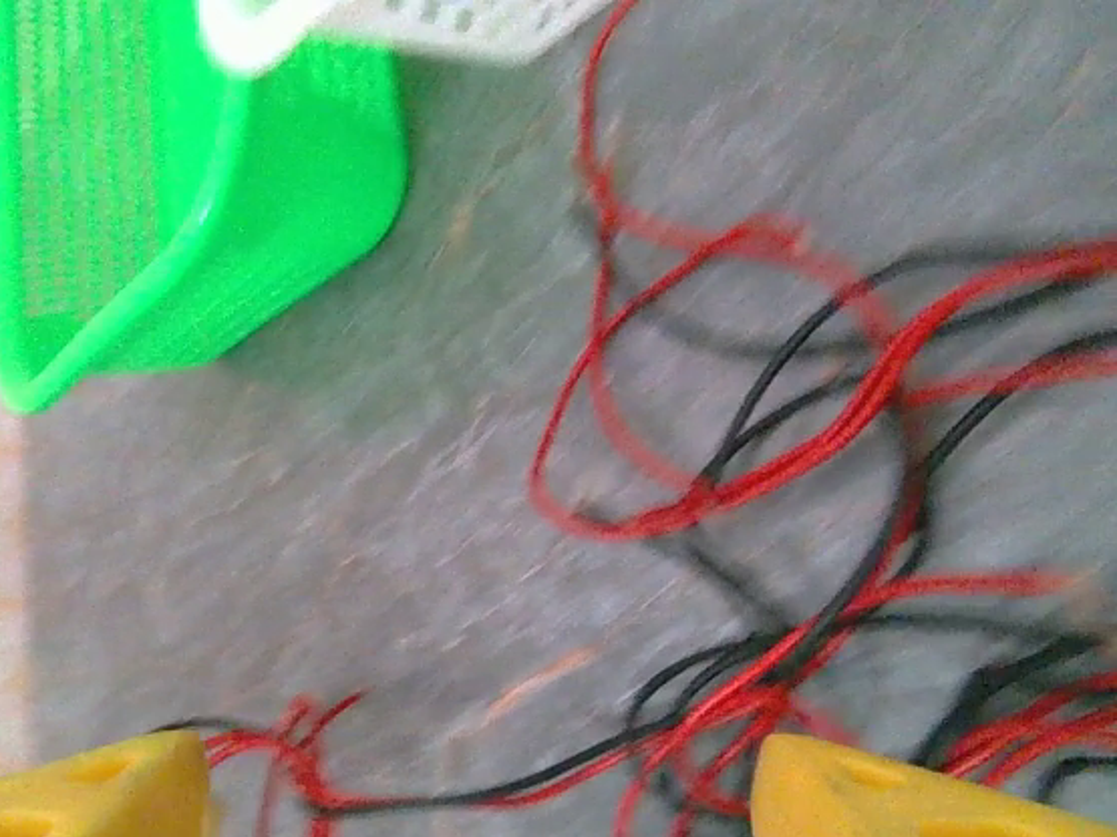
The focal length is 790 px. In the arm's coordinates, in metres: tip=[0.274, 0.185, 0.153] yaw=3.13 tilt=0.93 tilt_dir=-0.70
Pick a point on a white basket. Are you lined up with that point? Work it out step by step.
White basket: at (246, 35)
Spot straight below the gripper: (891, 652)
Gap right in the image ≈ -0.120 m
Gap up in the image ≈ 0.164 m
Image right, in the arm's axes = (cos(yaw), sin(yaw)) = (cos(3.13), sin(3.13)) = (-1.000, 0.012)
Image up, in the arm's axes = (-sin(yaw), cos(yaw)) = (-0.012, -1.000)
Move = gap right × image right + gap up × image up = -0.120 × (-1.000, 0.012) + 0.164 × (-0.012, -1.000) = (0.118, -0.165) m
New position = tip + move = (0.274, 0.185) + (0.118, -0.165) = (0.392, 0.020) m
Distance to move = √(0.118² + (-0.165)²) = 0.203 m
Lined up (within 0.02 m)? 0.203 ≥ 0.02, so no
